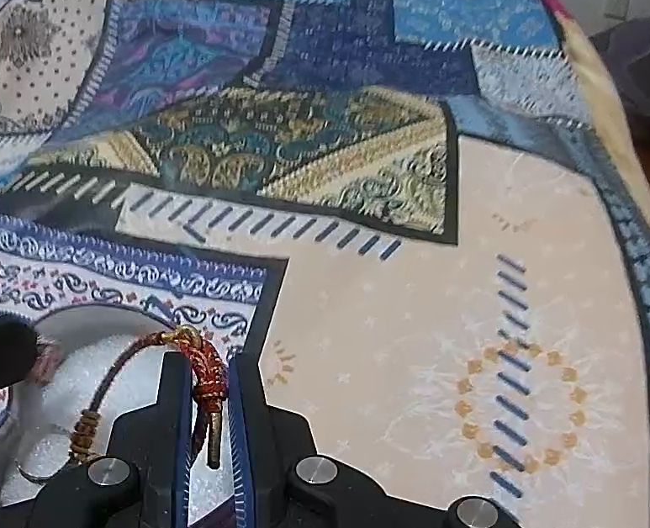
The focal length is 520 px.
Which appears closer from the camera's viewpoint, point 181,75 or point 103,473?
point 103,473

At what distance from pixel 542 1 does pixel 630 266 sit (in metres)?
0.451

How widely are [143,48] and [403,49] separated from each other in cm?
27.4

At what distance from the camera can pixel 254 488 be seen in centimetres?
7.6

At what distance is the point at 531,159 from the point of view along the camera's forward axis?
0.276 metres

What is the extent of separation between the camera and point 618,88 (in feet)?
3.527

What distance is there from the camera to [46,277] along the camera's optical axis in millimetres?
208

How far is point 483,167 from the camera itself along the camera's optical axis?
0.879 feet

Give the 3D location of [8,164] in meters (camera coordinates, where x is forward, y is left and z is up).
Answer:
(0.414, 0.291, 0.094)

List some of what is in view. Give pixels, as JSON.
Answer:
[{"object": "cord", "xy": [204, 368]}]

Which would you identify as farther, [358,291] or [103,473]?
[358,291]

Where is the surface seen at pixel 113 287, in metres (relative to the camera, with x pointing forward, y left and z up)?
(0.212, 0.091, -0.011)

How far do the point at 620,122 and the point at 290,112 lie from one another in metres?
0.417

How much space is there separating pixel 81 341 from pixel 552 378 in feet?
0.585

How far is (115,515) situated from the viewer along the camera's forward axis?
0.066 meters

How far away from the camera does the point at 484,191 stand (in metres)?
0.258

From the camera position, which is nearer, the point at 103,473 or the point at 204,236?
the point at 103,473

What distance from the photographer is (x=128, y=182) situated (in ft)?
0.783
